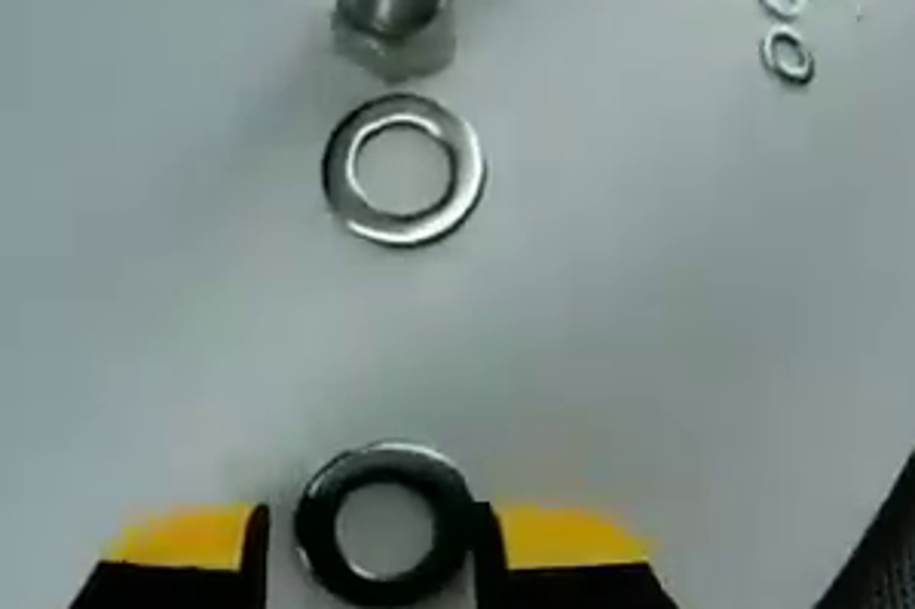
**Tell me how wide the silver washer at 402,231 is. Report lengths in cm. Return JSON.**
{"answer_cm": 3.7}

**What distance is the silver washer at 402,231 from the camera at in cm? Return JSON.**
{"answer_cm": 14.2}

